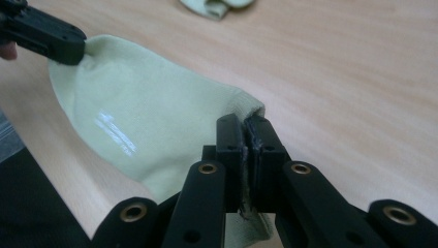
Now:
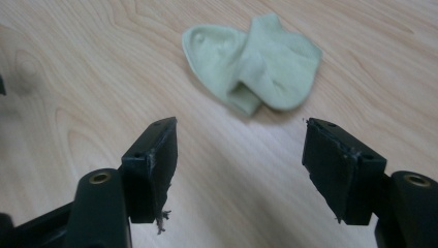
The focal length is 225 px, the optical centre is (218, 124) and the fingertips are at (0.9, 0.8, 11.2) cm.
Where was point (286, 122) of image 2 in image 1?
[245, 15]
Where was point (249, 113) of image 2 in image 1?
[219, 12]
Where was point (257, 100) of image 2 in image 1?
[225, 6]
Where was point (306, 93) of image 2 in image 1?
out of view
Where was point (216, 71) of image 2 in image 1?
out of view
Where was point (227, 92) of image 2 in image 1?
[204, 3]
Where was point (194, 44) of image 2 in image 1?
out of view
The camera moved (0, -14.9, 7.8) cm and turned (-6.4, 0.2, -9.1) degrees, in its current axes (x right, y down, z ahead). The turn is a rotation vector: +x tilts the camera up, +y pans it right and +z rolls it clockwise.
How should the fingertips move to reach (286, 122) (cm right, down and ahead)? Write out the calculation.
In image 1: (245, 15)
Lens distortion: small
With the camera's turn undone = (245, 15) rotated by (6.4, -0.2, 9.1) degrees = (266, -12)
Disparity in y = -12 - 122 = -134 px
Pixels from centre = -12 - 124 = -136 px
Depth = (focal length · move down - pixels from centre · move ahead) / disparity = (225 · (-14.9) - (-136) · 7.8) / (-134) = (-3352.5 - (-1060.8)) / (-134) = -2291.7 / (-134) = 17.1 cm
Right of the camera = (x - centre x) · depth / focal length = (286 - 218) · 17.1 / 225 = 5.2 cm
Down from the camera = (y - centre y) · depth / focal length = (122 - 124) · 17.1 / 225 = -0.2 cm
From the fingertips = (right, down, depth) - fingertips = (5.2, -0.2, 17.1) - (0.9, 0.8, 11.2) = (4.3, -1.0, 5.9) cm
Between the fingers? no
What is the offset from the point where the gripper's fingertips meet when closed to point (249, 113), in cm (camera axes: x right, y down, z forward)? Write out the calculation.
In image 1: (219, 12)
Lens distortion: small
With the camera's turn undone = (219, 12) rotated by (6.4, -0.2, 9.1) degrees = (239, -20)
Disparity in y = -20 - 113 = -133 px
Pixels from centre = -20 - 124 = -144 px
Depth = (focal length · move down - pixels from centre · move ahead) / disparity = (225 · (-14.9) - (-144) · 7.8) / (-133) = (-3352.5 - (-1123.2)) / (-133) = -2229.3 / (-133) = 16.8 cm
Right of the camera = (x - centre x) · depth / focal length = (249 - 218) · 16.8 / 225 = 2.3 cm
Down from the camera = (y - centre y) · depth / focal length = (113 - 124) · 16.8 / 225 = -0.8 cm
From the fingertips = (right, down, depth) - fingertips = (2.3, -0.8, 16.8) - (0.9, 0.8, 11.2) = (1.4, -1.6, 5.6) cm
Between the fingers? no
